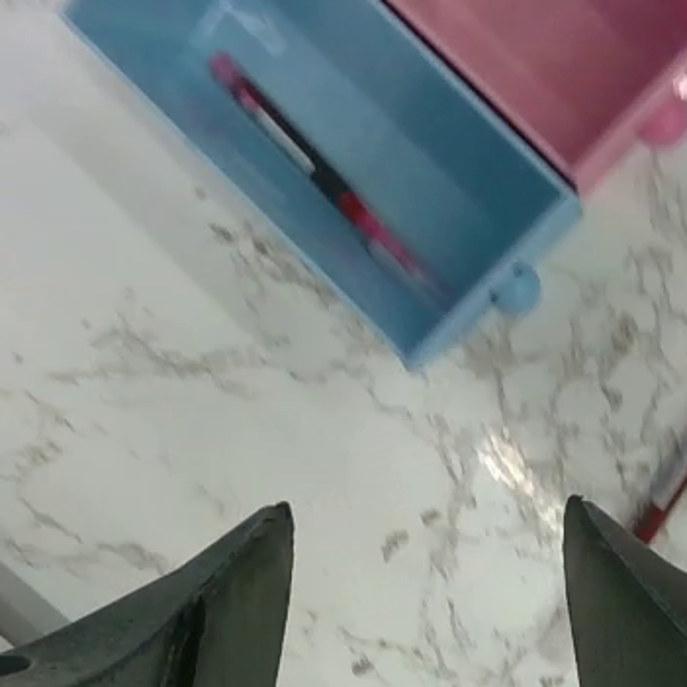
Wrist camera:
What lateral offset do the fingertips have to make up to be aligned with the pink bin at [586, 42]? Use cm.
5.9 centimeters right
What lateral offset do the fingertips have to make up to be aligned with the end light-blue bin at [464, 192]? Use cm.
1.4 centimeters right
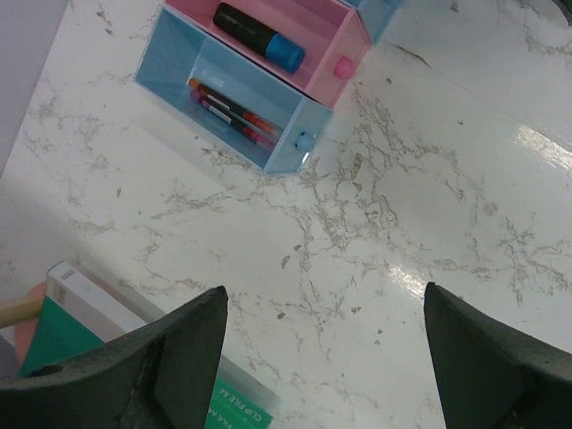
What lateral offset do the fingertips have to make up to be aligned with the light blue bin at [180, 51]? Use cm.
14.9 centimeters left
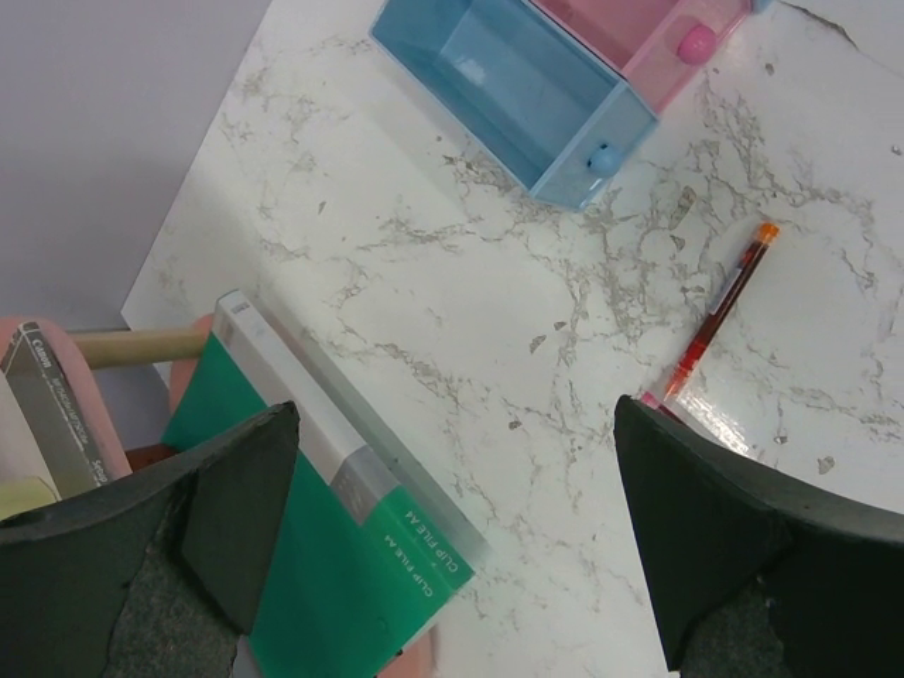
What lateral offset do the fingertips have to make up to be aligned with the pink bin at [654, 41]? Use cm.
9.7 centimeters right
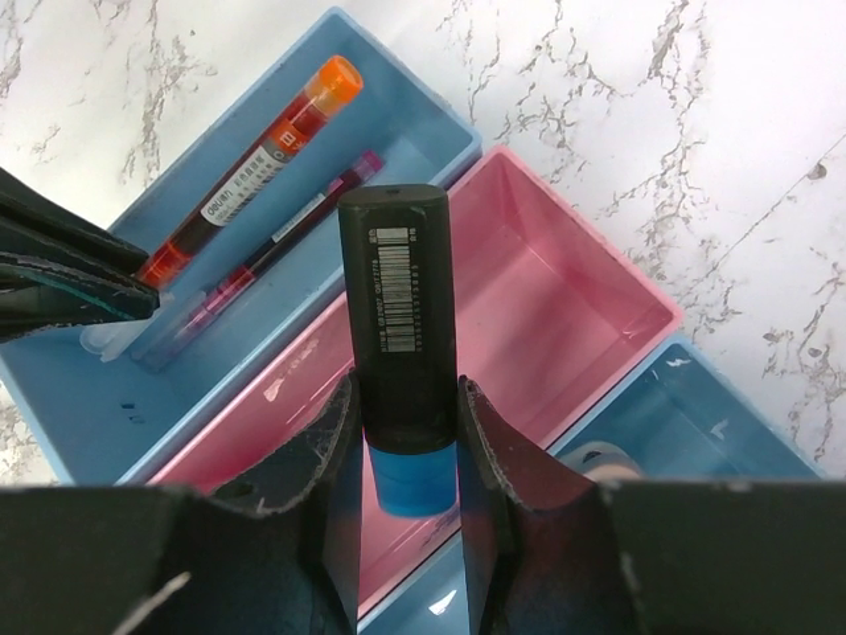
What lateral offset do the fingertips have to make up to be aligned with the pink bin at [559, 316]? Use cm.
6.0 centimeters right
